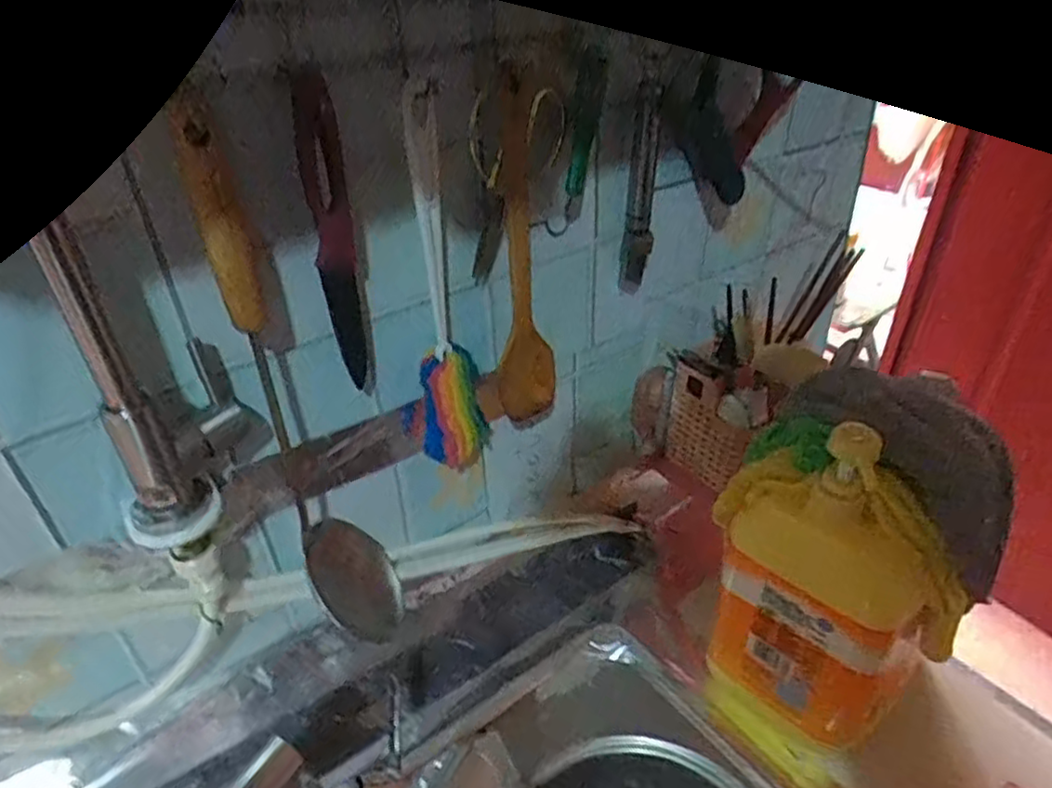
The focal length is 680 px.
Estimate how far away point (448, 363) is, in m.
0.440
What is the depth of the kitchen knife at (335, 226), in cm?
39.0
